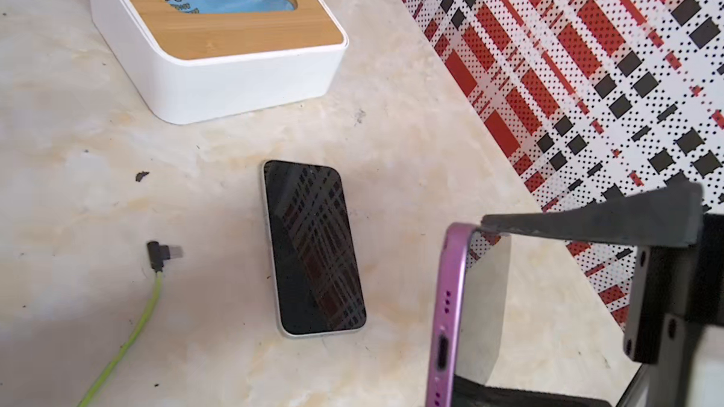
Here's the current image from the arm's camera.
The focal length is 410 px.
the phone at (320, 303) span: 0.145 m
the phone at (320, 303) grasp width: 0.068 m
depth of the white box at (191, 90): 0.307 m
